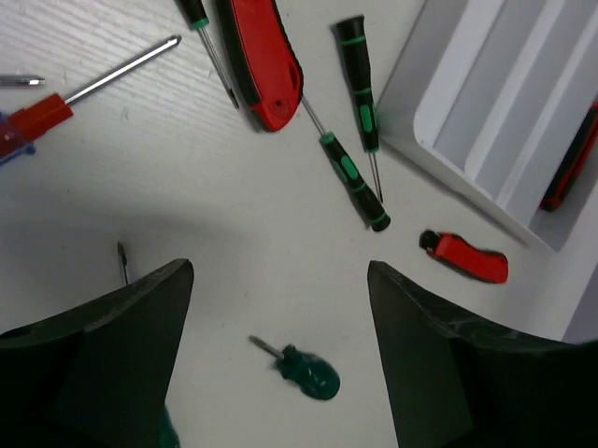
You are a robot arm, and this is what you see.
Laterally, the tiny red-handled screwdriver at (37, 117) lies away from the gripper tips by 11.5 centimetres left.
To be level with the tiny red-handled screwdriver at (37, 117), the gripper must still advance 6.6 centimetres.
